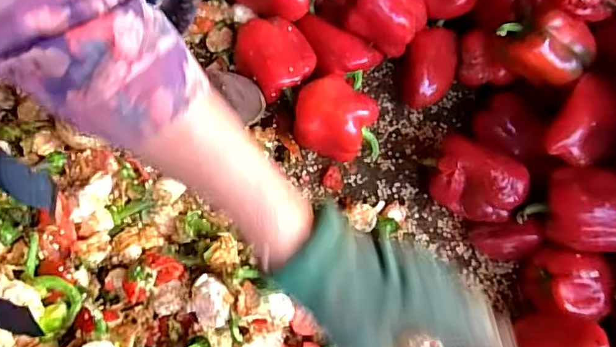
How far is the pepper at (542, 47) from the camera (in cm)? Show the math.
Endpoints: (500, 48), (596, 48)
True size: about 9.0 cm
Size in the image = 596 - 500 = 96 px
Focal length: about 490 px
Distance = focal length * true size / size in the image = 490 * 9.0 / 96 = 45.9 cm
